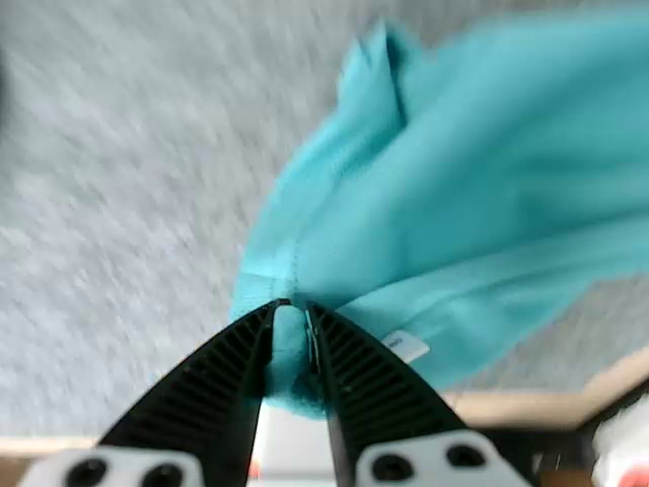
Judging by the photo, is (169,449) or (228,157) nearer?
(169,449)

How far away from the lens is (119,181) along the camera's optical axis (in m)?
0.192

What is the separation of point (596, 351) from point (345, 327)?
19.1 cm

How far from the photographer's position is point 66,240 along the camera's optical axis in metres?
0.210

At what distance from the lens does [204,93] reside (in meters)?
0.172

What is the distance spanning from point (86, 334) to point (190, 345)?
0.179 feet

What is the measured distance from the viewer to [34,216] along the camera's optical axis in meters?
0.203

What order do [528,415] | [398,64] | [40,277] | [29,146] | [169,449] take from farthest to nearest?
[528,415] > [40,277] > [29,146] > [398,64] > [169,449]

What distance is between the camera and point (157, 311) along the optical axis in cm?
23.1

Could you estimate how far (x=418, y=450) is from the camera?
0.075 metres

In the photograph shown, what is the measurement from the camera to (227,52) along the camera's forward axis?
164mm

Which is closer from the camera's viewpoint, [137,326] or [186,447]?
[186,447]

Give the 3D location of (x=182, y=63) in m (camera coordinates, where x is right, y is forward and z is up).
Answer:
(-0.047, 0.166, 0.063)

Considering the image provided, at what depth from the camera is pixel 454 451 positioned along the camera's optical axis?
0.076 meters

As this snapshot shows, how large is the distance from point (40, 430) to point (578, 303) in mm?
320

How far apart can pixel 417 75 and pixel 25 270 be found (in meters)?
0.196

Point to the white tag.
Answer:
(406,346)

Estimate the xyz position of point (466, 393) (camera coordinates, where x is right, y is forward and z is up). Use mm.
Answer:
(87, 261, -87)
